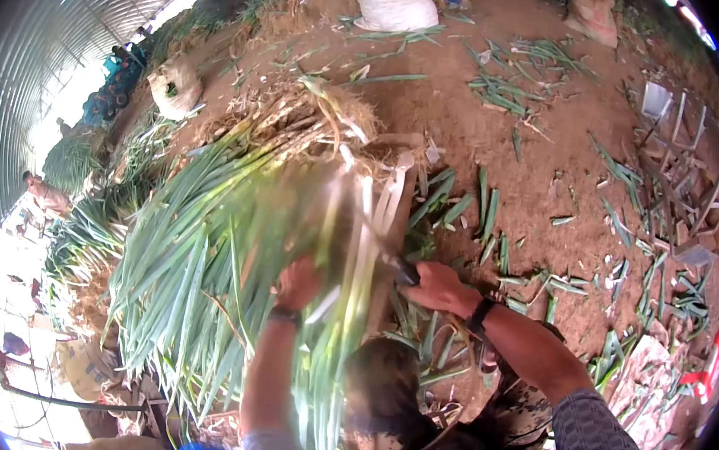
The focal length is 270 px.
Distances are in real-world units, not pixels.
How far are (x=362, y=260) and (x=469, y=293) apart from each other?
0.249m

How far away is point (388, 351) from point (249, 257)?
0.379m

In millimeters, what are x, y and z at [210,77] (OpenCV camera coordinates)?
(-1498, -1502, 2070)

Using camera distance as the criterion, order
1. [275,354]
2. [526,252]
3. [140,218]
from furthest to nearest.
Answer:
[526,252] > [140,218] > [275,354]

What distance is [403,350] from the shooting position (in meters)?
0.419

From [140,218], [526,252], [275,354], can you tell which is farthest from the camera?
[526,252]

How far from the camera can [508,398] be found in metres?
0.340

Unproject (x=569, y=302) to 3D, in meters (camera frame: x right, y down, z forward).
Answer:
(0.748, 0.271, 0.692)

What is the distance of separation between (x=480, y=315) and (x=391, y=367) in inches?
6.59

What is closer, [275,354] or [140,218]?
[275,354]

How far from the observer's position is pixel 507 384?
1.152ft

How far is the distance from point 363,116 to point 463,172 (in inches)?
19.85

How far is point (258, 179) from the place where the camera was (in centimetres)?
58.3

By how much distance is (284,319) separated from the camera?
40.9cm

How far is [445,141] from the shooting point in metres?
1.049

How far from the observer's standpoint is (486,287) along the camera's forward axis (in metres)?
0.787

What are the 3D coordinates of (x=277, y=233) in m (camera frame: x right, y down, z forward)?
(-0.197, 0.021, 0.615)

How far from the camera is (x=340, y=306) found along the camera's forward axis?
0.557 metres

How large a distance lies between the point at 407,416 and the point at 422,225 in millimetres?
666

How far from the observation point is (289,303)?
0.437 m

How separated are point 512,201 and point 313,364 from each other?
864 mm

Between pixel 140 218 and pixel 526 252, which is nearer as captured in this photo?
pixel 140 218
